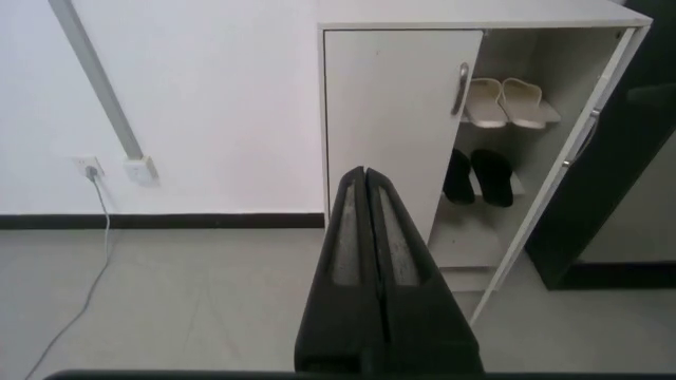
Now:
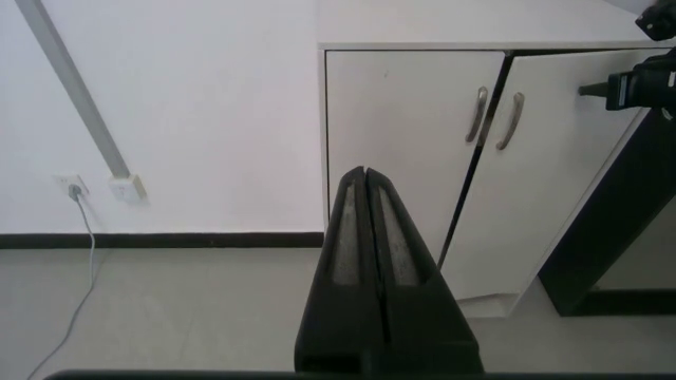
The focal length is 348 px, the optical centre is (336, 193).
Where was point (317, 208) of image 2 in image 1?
[317, 188]
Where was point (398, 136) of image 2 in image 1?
[390, 110]
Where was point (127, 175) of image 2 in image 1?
[140, 157]
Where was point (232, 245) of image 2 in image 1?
[238, 226]
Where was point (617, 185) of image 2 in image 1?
[596, 161]
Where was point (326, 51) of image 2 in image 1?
[325, 31]
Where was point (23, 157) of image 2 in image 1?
[45, 140]
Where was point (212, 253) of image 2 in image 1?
[219, 233]
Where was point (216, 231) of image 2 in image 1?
[222, 212]
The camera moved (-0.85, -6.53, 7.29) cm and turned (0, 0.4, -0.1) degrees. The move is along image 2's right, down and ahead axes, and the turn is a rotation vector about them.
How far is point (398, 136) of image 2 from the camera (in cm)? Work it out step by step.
Same point in image 1: (390, 110)
Lens distortion: small
Without the rotation = (390, 110) rotated by (0, -0.4, 0.1) degrees = (388, 110)
Parallax in y = 110 - 136 = -26 px
Pixels from centre = 110 - 193 = -83 px
Depth = (focal length * move down - pixels from centre * move ahead) / parallax = (348 * (-6.53) - (-83) * 7.29) / (-26) = (-2272.44 - (-605.07)) / (-26) = -1667.37 / (-26) = 64.1 cm
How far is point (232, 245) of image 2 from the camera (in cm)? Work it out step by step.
Same point in image 1: (238, 226)
Lens distortion: small
Without the rotation = (238, 226) rotated by (0, -0.4, 0.1) degrees = (235, 226)
Parallax in y = 226 - 245 = -19 px
Pixels from centre = 226 - 193 = 33 px
Depth = (focal length * move down - pixels from centre * move ahead) / parallax = (348 * (-6.53) - 33 * 7.29) / (-19) = (-2272.44 - 240.57) / (-19) = -2513.01 / (-19) = 132.3 cm
